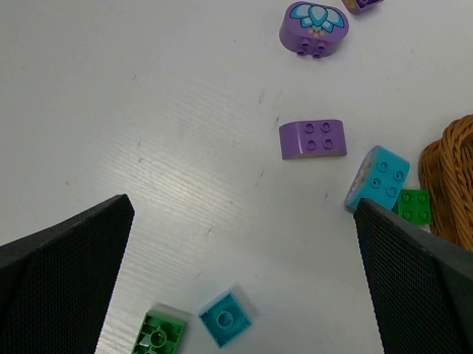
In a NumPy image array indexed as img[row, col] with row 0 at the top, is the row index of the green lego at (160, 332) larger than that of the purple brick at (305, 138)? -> Yes.
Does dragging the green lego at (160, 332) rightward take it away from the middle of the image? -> No.
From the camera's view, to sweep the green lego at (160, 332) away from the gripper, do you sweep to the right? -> No.
